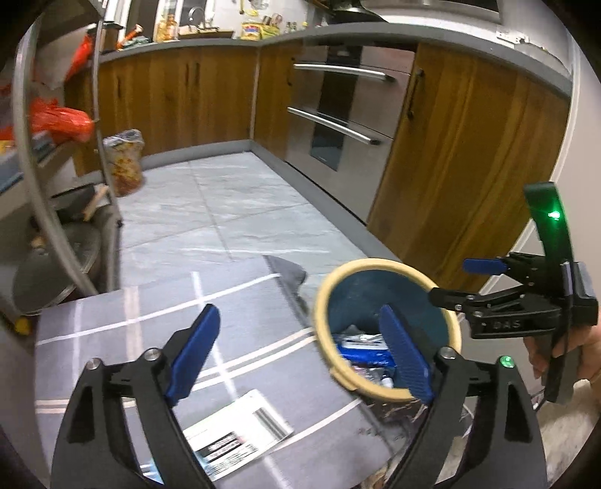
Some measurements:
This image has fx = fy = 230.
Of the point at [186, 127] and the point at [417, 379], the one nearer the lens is the point at [417, 379].
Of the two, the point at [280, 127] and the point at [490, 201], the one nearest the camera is the point at [490, 201].
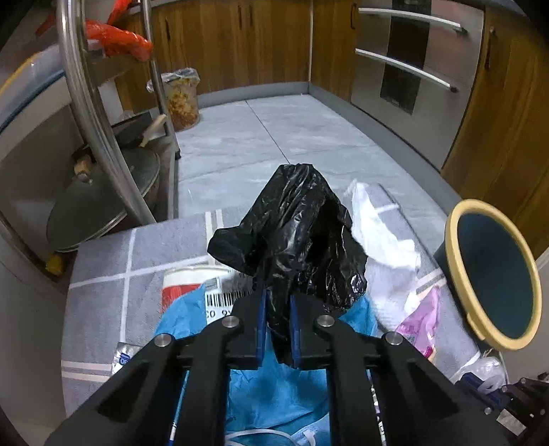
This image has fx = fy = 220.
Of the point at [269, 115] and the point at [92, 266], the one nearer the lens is the point at [92, 266].
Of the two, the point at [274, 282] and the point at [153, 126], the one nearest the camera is the point at [274, 282].
